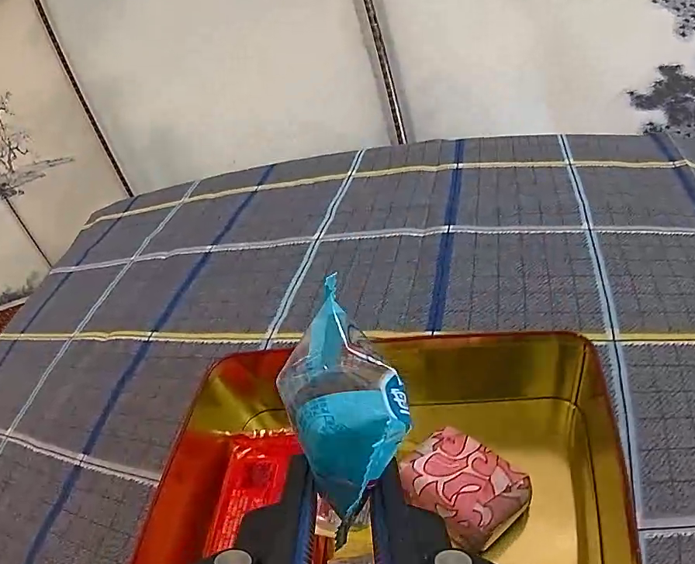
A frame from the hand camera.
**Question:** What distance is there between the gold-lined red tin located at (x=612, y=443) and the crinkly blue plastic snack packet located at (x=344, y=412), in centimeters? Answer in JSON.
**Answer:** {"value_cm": 11.7}

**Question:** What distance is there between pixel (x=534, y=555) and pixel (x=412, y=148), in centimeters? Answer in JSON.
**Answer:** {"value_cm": 40.8}

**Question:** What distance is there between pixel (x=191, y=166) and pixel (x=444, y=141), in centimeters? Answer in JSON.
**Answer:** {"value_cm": 44.9}

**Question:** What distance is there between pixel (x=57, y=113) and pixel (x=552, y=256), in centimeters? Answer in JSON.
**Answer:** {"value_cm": 85.2}

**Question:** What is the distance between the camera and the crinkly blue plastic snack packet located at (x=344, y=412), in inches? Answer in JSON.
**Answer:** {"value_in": 3.5}

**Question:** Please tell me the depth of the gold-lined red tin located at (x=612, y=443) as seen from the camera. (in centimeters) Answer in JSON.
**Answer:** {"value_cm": 14.6}

